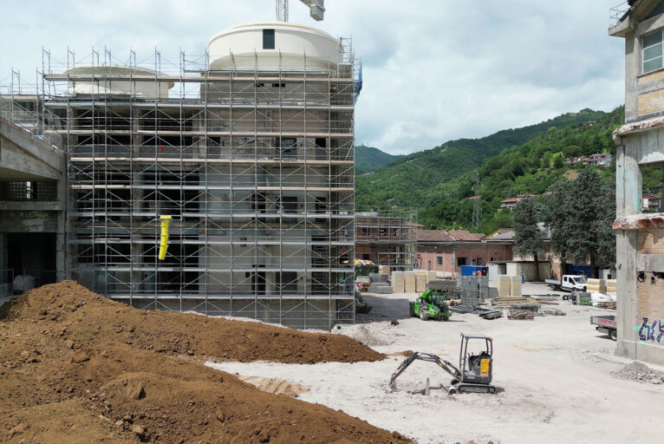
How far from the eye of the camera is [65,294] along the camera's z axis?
20.6 meters

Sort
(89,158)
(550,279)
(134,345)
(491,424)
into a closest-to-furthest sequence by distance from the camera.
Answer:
1. (491,424)
2. (134,345)
3. (89,158)
4. (550,279)

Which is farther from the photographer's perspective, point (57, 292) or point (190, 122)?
point (190, 122)

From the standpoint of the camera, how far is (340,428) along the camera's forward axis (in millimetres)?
10598

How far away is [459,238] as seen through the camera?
198 feet

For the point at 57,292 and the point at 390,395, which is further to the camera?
the point at 57,292

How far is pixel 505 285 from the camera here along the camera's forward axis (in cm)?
3819

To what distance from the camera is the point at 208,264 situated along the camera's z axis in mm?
27096

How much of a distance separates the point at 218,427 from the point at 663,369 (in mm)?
16408

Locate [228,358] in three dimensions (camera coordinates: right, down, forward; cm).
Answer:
(-380, 501, 1866)

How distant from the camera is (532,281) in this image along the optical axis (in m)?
53.5

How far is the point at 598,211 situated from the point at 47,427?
47.5 metres

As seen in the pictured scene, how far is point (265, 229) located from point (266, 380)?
12.2 metres

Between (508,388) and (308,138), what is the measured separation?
17.0 meters

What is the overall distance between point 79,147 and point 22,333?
14473 mm

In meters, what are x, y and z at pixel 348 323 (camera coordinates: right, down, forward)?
(0.87, 5.49, 27.43)

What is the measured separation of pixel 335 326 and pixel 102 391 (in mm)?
16165

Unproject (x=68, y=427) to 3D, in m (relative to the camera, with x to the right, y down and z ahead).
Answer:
(-4.49, 3.49, 8.66)

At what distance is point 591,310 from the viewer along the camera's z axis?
114 feet

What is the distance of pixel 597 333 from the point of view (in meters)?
25.9

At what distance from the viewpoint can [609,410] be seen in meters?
14.4

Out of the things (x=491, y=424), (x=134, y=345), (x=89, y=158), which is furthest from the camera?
(x=89, y=158)

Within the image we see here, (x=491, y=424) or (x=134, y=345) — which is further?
(x=134, y=345)
